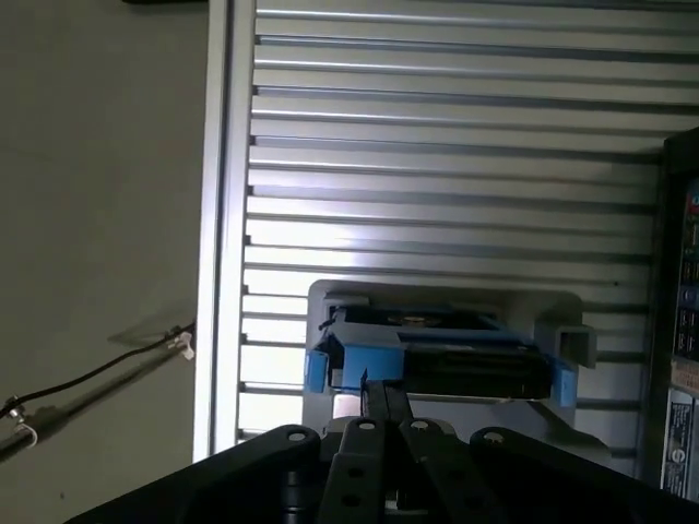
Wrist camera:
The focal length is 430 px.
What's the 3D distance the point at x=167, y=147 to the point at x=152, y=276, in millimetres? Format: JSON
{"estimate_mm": 348}
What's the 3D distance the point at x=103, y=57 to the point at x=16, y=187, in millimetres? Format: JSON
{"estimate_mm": 426}
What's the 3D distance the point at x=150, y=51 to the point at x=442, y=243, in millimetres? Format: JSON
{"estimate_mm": 1146}
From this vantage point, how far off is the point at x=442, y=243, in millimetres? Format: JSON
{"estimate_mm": 340}
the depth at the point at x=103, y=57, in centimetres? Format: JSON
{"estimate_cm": 114}
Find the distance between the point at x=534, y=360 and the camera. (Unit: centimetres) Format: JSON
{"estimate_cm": 19}
